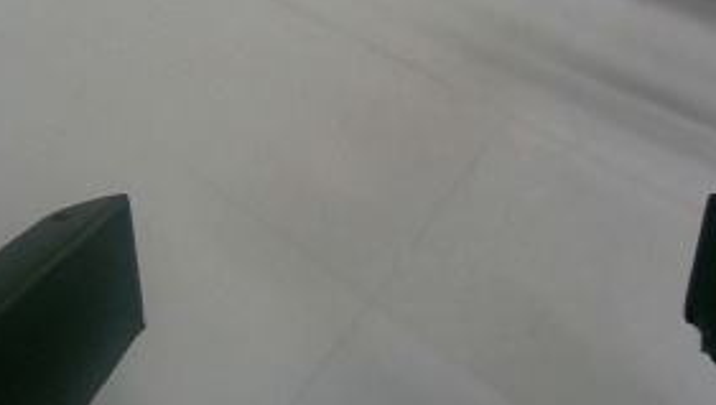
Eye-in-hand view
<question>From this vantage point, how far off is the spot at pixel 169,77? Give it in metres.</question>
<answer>0.245 m.</answer>
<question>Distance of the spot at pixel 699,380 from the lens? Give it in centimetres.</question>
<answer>17.2 cm.</answer>
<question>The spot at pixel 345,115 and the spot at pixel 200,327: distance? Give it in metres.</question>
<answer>0.099 m.</answer>
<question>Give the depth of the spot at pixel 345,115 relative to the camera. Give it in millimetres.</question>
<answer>228 mm.</answer>
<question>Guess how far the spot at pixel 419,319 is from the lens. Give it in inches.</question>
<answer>7.4 in.</answer>
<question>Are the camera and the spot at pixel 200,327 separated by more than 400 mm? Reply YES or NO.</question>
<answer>NO.</answer>
